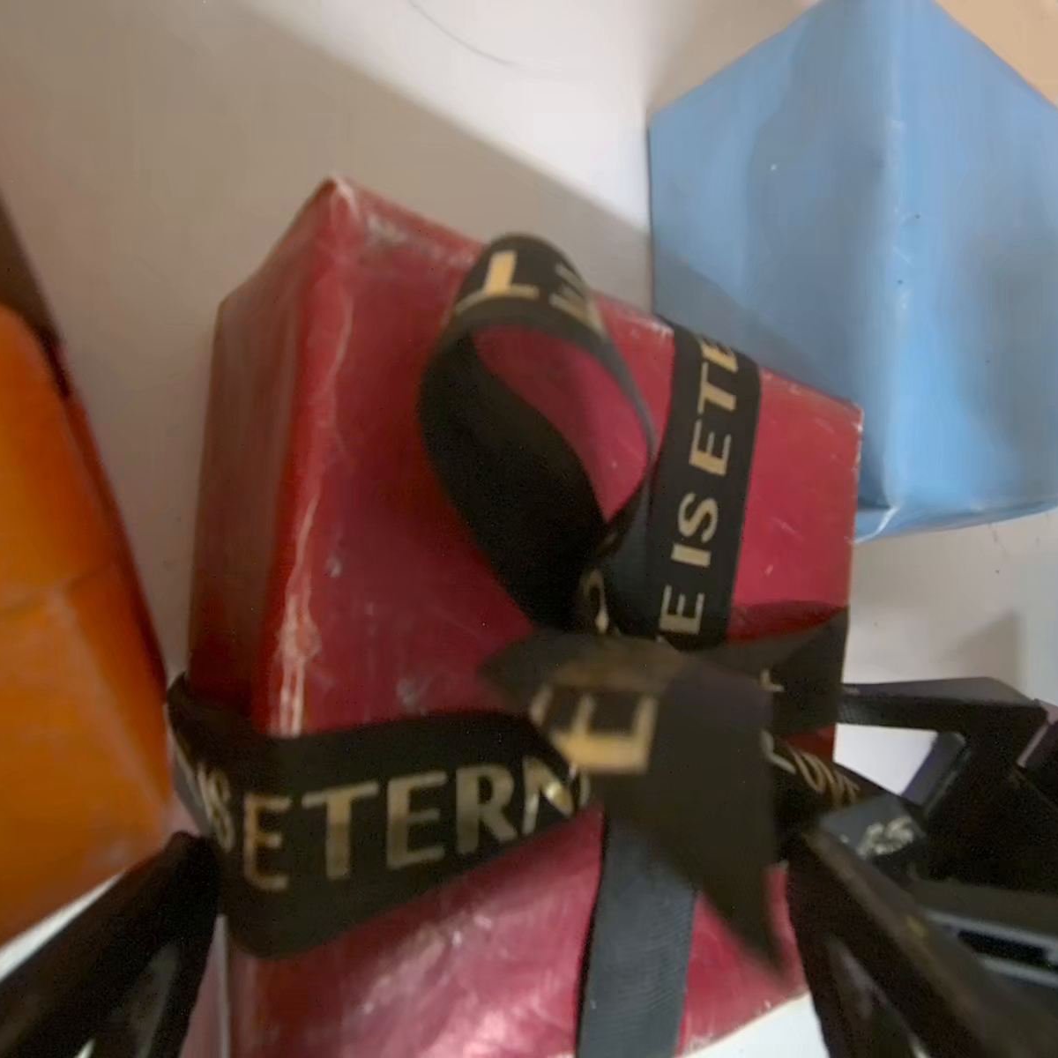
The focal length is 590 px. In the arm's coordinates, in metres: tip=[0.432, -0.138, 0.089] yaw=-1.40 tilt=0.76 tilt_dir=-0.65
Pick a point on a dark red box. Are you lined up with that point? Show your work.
Dark red box: pixel (355, 611)
Where the gripper would land if lowered vertically: (504, 862)
Offset right in the image ≈ -0.029 m
Offset up in the image ≈ 0.040 m
Image right, in the arm's axes = (cos(yaw), sin(yaw)) = (cos(-1.40), sin(-1.40)) = (0.170, -0.985)
Image up, in the arm's axes = (-sin(yaw), cos(yaw)) = (0.985, 0.170)
Move = offset right × image right + offset up × image up = -0.029 × (0.170, -0.985) + 0.040 × (0.985, 0.170) = (0.034, 0.035) m
Target = tip + move = (0.432, -0.138) + (0.034, 0.035) = (0.466, -0.103) m
Length of the move = √(0.034² + 0.035²) = 0.049 m
Lined up (within 0.02 m)? 0.049 ≥ 0.02, so no
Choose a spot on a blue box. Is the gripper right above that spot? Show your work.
Blue box: pixel (860, 170)
Where the gripper would land if lowered vertically: (504, 862)
Offset right in the image ≈ 0.111 m
Offset up in the image ≈ 0.139 m
Image right, in the arm's axes = (cos(yaw), sin(yaw)) = (cos(-1.40), sin(-1.40)) = (0.170, -0.985)
Image up, in the arm's axes = (-sin(yaw), cos(yaw)) = (0.985, 0.170)
Move = offset right × image right + offset up × image up = 0.111 × (0.170, -0.985) + 0.139 × (0.985, 0.170) = (0.156, -0.086) m
Target = tip + move = (0.432, -0.138) + (0.156, -0.086) = (0.588, -0.224) m
Length of the move = √(0.156² + (-0.086)²) = 0.178 m
Lined up (within 0.02 m)? 0.178 ≥ 0.02, so no
